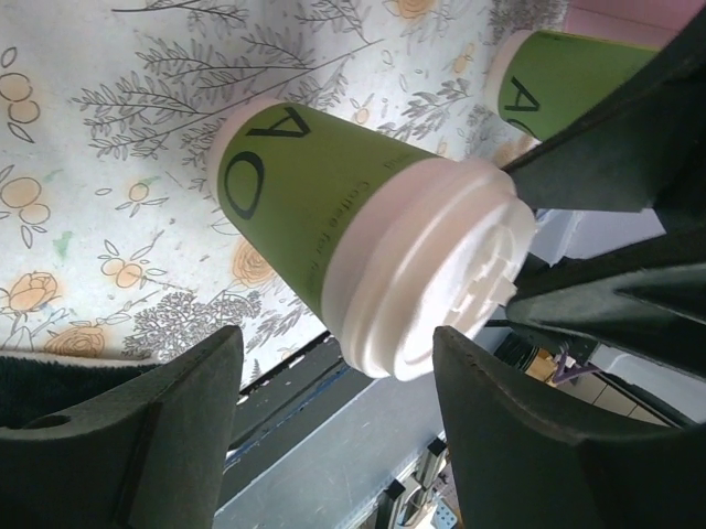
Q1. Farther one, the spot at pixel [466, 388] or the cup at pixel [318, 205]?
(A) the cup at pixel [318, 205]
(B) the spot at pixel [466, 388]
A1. A

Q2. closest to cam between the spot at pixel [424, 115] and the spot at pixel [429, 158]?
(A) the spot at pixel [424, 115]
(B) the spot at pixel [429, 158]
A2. B

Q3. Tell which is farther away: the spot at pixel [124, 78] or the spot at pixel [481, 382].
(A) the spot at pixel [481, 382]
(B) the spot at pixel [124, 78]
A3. B

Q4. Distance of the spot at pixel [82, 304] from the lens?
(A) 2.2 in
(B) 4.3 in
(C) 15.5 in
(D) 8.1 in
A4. D

